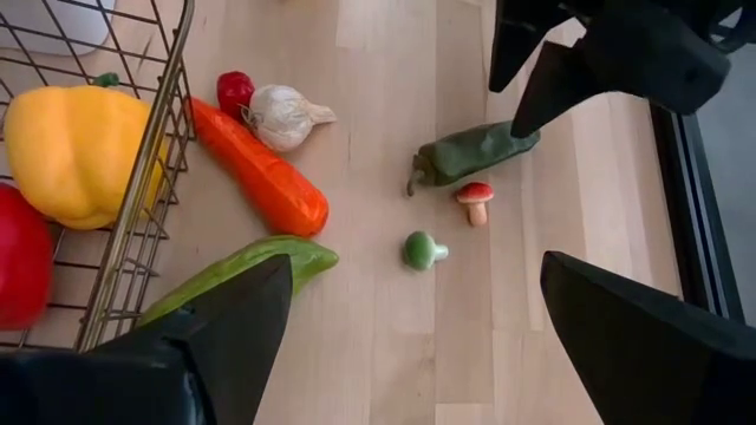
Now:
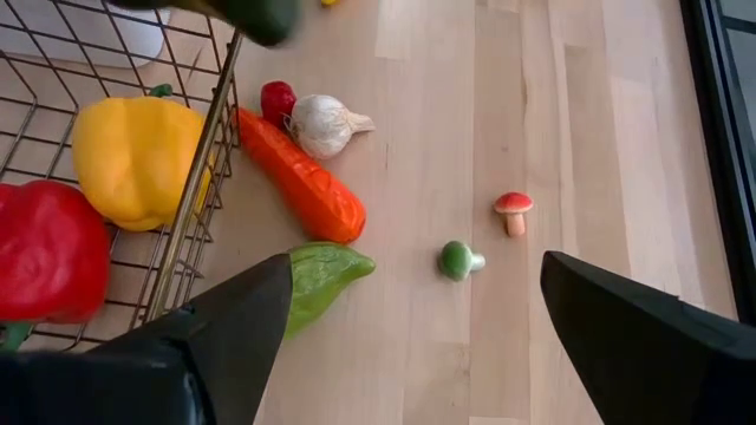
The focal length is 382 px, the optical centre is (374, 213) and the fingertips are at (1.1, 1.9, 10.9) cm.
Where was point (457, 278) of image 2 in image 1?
[421, 268]
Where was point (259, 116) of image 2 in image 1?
[215, 107]
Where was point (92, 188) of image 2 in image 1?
[30, 184]
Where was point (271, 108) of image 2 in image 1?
[227, 99]
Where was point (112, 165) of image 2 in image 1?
[52, 160]
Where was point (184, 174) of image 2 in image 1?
[130, 167]
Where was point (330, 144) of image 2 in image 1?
[290, 136]
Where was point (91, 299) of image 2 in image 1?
[32, 303]
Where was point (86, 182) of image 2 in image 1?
[22, 178]
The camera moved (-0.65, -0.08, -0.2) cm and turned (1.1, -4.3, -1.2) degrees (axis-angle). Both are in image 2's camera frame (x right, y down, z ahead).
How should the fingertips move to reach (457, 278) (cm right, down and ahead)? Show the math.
In image 1: (421, 268)
Lens distortion: small
Without the rotation = (421, 268) rotated by (-1.1, 4.3, 1.2) degrees = (449, 278)
Parallax in x = 449 − 457 = -8 px, too small to triangulate
Depth ≈ 28.0 cm
Right of the camera = (x − centre x) × depth / focal length = (457 − 374) × 28.0 / 382 = 6.1 cm
Down from the camera = (y − centre y) × depth / focal length = (278 − 213) × 28.0 / 382 = 4.8 cm
From the fingertips = (right, down, depth) − fingertips = (6.1, 4.8, 28.0) − (1.1, 1.9, 10.9) = (5.0, 2.9, 17.1) cm
Between the fingers? no
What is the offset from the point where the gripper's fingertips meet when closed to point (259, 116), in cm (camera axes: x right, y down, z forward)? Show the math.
In image 1: (215, 107)
Lens distortion: small
Without the rotation = (215, 107) rotated by (-1.1, 4.3, 1.2) degrees = (250, 115)
Parallax in x = 250 − 259 = -9 px, too small to triangulate
Depth ≈ 29.6 cm
Right of the camera = (x − centre x) × depth / focal length = (259 − 374) × 29.6 / 382 = -8.9 cm
Down from the camera = (y − centre y) × depth / focal length = (116 − 213) × 29.6 / 382 = -7.5 cm
From the fingertips = (right, down, depth) − fingertips = (-8.9, -7.5, 29.6) − (1.1, 1.9, 10.9) = (-10.0, -9.4, 18.7) cm
Between the fingers? no
